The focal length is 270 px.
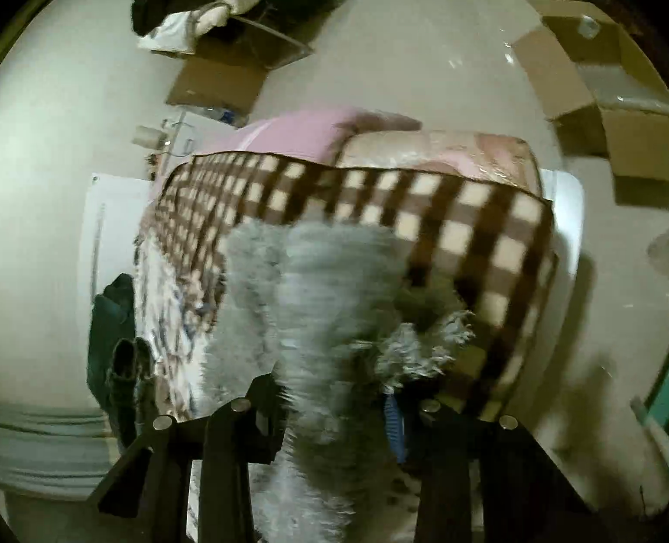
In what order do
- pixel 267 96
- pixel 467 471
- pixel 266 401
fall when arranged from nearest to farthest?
1. pixel 467 471
2. pixel 266 401
3. pixel 267 96

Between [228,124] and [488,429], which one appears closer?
[488,429]

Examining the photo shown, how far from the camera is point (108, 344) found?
100.5 cm

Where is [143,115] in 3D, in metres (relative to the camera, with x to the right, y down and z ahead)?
(-1.301, -1.091, 1.232)

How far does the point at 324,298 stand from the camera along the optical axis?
89 mm

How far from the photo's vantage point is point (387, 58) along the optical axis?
0.73 meters

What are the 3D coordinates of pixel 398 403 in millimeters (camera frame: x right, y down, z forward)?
(21, 42, 76)

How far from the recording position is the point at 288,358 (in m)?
0.09

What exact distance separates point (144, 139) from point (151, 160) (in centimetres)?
22.1

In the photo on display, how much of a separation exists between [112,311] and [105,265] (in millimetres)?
410

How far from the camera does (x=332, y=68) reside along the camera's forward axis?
93.1 cm

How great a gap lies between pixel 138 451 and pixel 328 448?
0.213 ft

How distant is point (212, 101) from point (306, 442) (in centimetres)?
186.4

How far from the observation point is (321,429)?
81mm

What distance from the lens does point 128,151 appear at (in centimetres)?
129.3

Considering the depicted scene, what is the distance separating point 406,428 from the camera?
6.6 cm

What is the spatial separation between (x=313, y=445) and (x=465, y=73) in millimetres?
875

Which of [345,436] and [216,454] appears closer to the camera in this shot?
[216,454]

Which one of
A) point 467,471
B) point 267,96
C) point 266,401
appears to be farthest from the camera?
point 267,96

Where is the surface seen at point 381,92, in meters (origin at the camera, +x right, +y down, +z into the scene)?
(0.158, -0.609, 0.741)

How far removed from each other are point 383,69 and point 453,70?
0.926 feet

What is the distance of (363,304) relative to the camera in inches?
3.47
